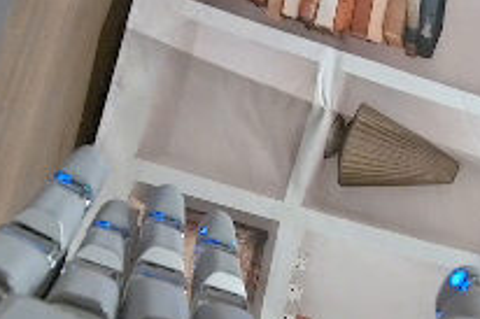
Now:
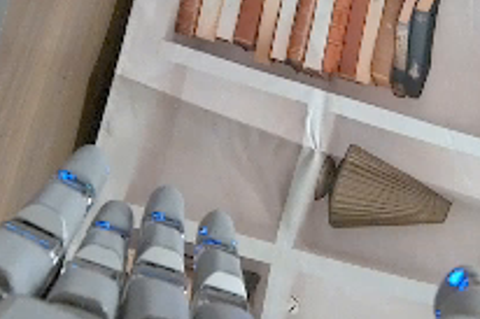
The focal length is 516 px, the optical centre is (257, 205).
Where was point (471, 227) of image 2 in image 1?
[479, 188]
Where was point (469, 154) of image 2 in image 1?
[479, 116]
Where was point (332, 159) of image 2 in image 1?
[341, 118]
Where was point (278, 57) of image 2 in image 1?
[289, 13]
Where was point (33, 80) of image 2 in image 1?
[51, 26]
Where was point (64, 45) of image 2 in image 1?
out of view
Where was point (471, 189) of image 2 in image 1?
out of view
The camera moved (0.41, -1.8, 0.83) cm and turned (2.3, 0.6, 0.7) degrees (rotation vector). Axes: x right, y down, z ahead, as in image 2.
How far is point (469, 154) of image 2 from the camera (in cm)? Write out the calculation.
Match in image 1: (479, 116)
Lens distortion: small, but non-square pixels can throw off triangulation
Depth by eye ≈ 51.9 cm
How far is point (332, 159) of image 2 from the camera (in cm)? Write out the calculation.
Match in image 1: (341, 118)
Lens distortion: small, but non-square pixels can throw off triangulation
Depth by eye ≈ 48.7 cm
